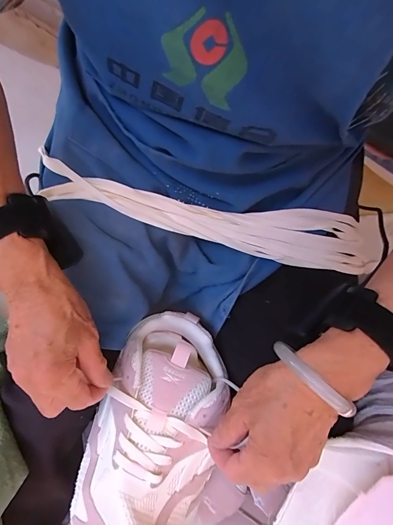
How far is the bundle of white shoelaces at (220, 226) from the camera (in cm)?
34.5
